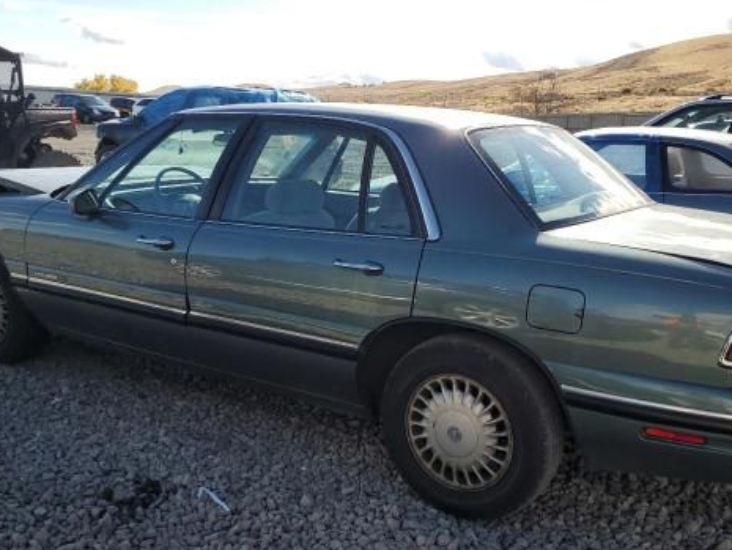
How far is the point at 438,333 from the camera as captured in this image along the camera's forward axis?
3086mm

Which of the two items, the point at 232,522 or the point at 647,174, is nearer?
the point at 232,522

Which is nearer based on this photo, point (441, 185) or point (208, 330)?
point (441, 185)

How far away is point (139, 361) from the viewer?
15.7 ft

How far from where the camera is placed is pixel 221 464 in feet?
11.7

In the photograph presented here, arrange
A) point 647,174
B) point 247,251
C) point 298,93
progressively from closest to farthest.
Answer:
1. point 247,251
2. point 647,174
3. point 298,93

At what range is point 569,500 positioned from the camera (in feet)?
10.7

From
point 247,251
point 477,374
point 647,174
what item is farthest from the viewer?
point 647,174

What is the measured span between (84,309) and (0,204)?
3.00 ft

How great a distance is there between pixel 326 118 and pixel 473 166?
794 millimetres

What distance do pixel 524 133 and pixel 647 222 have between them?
726 mm

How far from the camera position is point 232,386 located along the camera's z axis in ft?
14.5

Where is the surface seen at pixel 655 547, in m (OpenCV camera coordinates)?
(1.09, 1.03, 2.94)

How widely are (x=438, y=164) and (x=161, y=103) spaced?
14788 millimetres

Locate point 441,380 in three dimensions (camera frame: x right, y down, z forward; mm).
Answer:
(291, 406, 3050)

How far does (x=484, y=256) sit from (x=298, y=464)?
1.35 m

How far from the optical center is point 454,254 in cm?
298

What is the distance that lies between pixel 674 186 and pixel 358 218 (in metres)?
3.14

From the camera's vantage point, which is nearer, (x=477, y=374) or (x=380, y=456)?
(x=477, y=374)

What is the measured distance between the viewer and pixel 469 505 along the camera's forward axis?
3.05 m

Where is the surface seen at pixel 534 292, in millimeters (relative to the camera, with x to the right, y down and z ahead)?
(593, 61, 2791)

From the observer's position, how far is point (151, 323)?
389cm

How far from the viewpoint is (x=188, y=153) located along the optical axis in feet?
13.0
